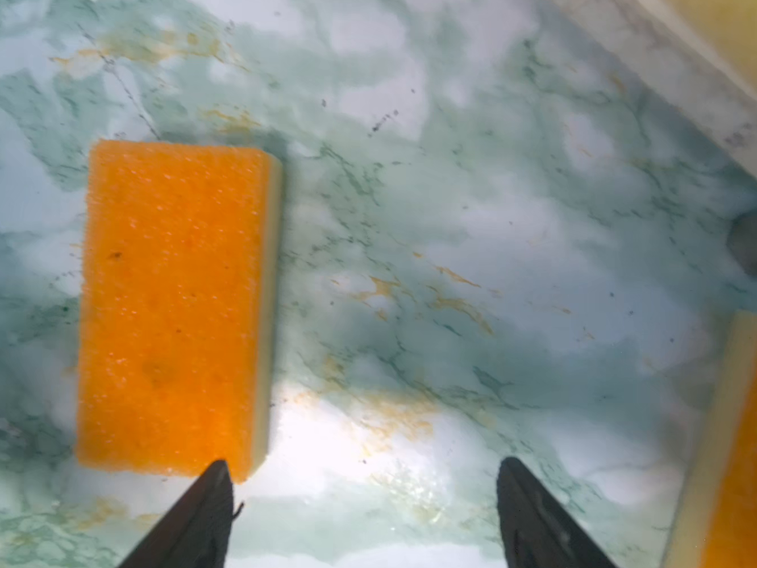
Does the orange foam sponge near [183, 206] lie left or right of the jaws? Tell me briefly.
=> Hmm, left.
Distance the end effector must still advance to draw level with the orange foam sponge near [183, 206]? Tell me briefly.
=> About 2.9 inches.
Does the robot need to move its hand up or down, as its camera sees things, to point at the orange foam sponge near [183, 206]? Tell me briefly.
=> The gripper should go up.
